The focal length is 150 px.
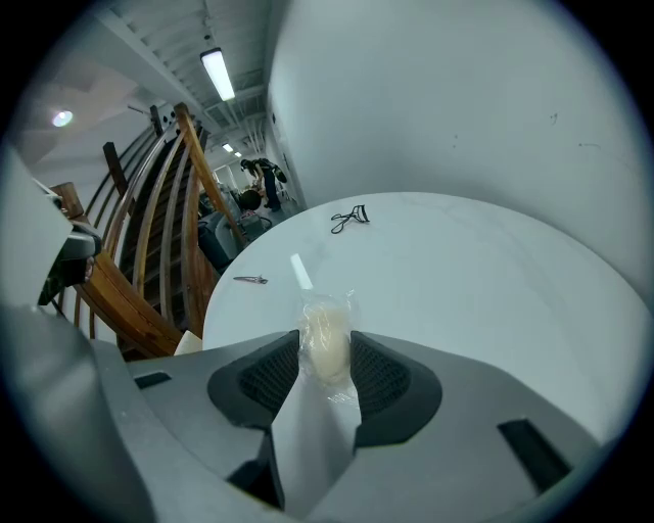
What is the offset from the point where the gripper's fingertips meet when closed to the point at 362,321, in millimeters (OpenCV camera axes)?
(43, 12, 45)

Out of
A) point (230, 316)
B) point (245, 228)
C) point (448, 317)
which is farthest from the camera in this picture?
point (245, 228)

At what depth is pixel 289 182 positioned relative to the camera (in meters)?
3.338

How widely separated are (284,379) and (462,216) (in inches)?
15.15

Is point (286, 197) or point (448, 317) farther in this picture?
point (286, 197)

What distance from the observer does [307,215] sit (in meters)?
0.435

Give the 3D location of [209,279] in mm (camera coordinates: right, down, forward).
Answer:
(-1150, 203, 1292)

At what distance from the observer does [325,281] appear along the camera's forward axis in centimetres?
21.2

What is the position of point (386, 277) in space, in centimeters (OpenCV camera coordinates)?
(7.6, 2.4, 18.9)

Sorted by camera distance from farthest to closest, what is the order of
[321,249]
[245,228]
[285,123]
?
1. [245,228]
2. [285,123]
3. [321,249]

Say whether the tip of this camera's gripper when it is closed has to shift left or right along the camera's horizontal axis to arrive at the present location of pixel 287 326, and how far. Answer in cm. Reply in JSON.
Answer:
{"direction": "left", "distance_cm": 3.9}

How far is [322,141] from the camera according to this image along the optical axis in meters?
1.020

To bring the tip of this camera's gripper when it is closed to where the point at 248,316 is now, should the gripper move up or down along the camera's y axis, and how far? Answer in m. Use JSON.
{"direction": "down", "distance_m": 0.026}

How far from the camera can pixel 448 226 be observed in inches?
9.36

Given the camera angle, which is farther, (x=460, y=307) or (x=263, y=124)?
(x=263, y=124)

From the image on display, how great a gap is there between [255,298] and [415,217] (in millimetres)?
333

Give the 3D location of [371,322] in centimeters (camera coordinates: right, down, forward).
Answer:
(4.5, 6.5, 14.7)

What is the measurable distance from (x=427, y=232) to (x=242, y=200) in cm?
356.4

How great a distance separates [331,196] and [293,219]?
1.047 m

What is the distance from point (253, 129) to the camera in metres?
3.036

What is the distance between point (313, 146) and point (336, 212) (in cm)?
123.4

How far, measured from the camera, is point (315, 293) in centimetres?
19.8

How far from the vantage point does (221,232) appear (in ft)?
5.222

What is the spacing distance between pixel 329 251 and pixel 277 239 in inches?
6.25

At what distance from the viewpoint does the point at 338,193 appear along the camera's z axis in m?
1.188

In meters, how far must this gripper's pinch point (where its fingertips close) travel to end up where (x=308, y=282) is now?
0.115
